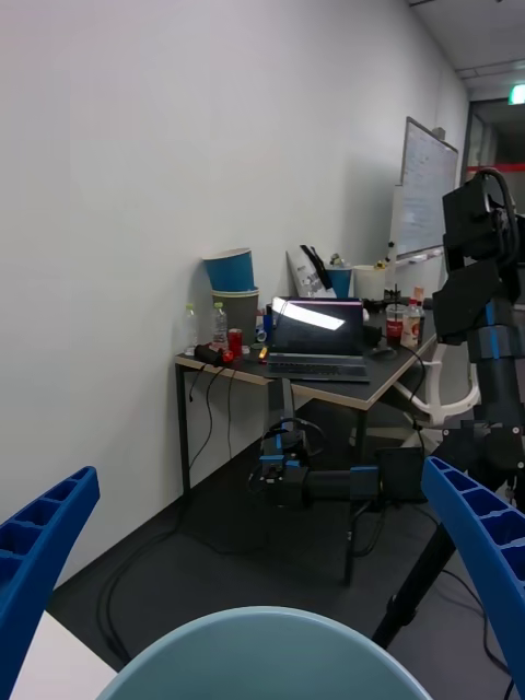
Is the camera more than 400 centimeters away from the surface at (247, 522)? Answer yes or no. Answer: no
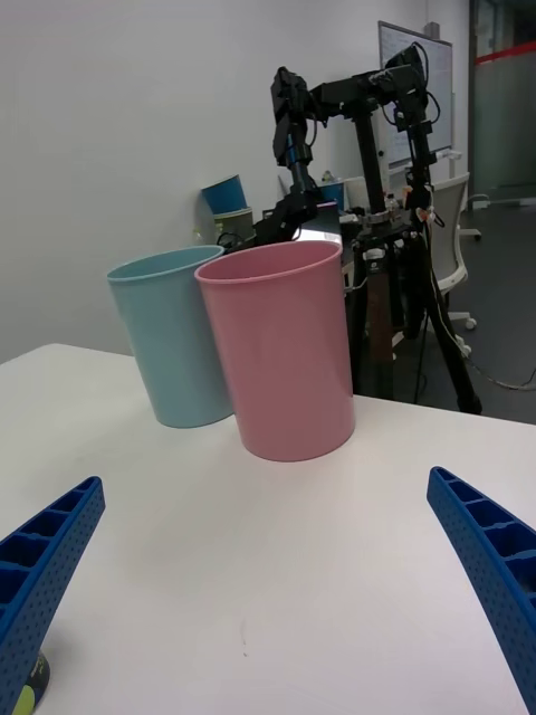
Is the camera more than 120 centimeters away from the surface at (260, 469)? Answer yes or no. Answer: no
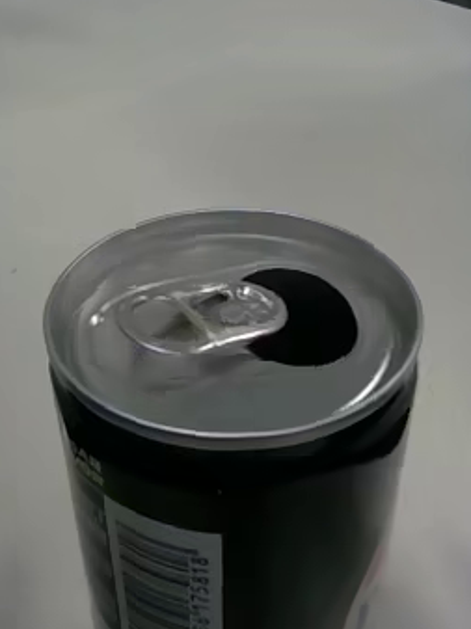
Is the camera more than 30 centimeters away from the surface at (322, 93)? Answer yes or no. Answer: yes
